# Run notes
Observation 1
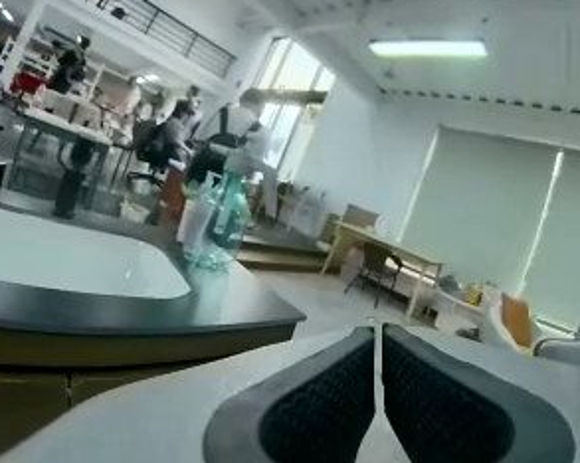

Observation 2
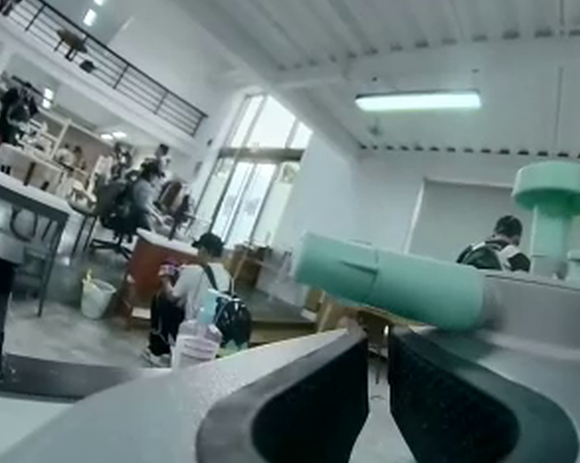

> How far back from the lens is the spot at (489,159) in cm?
306 cm
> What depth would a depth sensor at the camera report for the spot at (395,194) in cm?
386 cm
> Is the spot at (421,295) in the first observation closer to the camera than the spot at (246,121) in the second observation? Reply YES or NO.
YES
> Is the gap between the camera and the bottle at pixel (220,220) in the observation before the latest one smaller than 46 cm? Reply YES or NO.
NO
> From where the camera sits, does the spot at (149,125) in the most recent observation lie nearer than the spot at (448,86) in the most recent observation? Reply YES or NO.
NO
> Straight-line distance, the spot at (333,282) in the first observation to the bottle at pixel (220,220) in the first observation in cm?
308 cm
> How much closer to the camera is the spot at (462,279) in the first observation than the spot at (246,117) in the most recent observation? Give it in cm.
206 cm
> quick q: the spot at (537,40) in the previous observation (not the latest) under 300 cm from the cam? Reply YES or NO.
YES
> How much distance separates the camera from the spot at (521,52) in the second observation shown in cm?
137 cm
